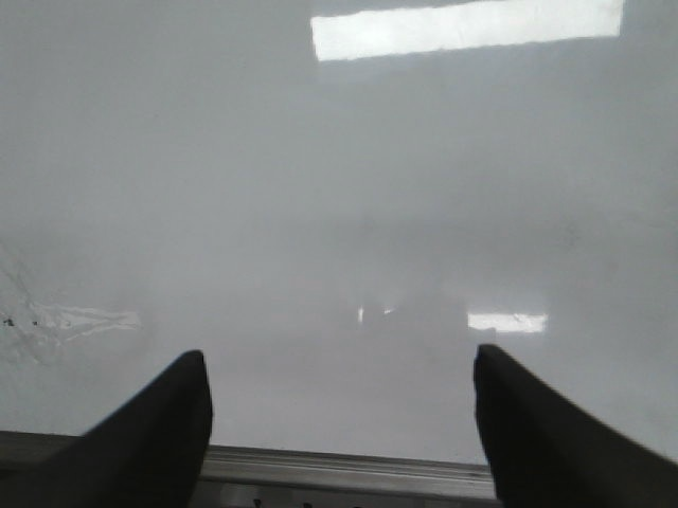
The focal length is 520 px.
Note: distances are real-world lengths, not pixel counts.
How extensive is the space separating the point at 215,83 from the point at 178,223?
91mm

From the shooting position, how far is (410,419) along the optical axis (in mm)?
298

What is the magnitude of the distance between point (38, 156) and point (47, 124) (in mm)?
21

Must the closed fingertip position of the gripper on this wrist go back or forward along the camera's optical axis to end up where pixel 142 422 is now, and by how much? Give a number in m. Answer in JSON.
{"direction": "back", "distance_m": 0.035}

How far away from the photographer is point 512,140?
296 mm

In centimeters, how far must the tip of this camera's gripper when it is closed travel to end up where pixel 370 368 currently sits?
19.1

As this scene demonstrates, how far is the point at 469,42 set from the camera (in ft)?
0.984

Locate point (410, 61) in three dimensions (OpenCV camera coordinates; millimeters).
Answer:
(39, -106, 305)

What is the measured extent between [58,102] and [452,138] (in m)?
0.254

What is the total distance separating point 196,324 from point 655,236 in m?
0.267

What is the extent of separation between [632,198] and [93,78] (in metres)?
0.333

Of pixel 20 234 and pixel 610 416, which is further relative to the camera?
pixel 20 234

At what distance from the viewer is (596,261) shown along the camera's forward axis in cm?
28.7

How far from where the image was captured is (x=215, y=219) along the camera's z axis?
0.322m

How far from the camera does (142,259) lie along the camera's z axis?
0.329 m

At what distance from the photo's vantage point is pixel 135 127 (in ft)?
1.091

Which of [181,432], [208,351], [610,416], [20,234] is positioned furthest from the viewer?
[20,234]

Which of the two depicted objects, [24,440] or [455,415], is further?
[24,440]

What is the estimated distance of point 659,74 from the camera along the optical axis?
28.4cm

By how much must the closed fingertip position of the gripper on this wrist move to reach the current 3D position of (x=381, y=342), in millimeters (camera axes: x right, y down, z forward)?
(22, 26, 186)

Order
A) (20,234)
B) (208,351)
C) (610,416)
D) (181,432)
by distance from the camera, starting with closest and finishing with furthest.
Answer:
(181,432)
(610,416)
(208,351)
(20,234)

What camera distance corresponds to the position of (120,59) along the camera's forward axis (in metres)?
0.335

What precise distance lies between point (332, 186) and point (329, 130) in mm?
34

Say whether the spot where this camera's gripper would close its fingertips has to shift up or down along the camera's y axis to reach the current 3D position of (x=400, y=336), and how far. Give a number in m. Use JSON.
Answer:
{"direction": "down", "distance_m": 0.022}

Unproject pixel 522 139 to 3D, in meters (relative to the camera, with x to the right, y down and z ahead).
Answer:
(0.101, -0.059, 0.295)

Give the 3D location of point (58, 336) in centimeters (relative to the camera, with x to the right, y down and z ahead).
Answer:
(-18.3, 6.0, 33.6)

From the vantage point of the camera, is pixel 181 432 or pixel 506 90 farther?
pixel 506 90
